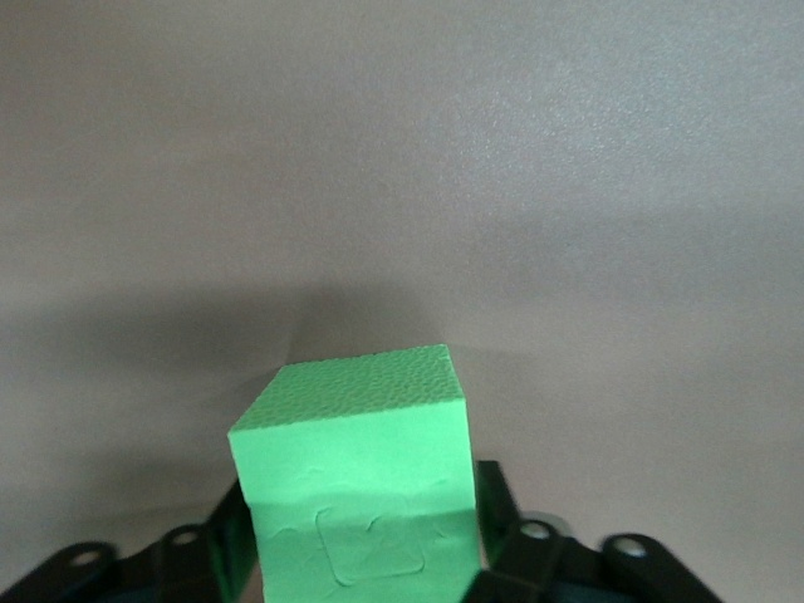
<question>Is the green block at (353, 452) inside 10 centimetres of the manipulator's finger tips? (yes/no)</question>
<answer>Yes</answer>
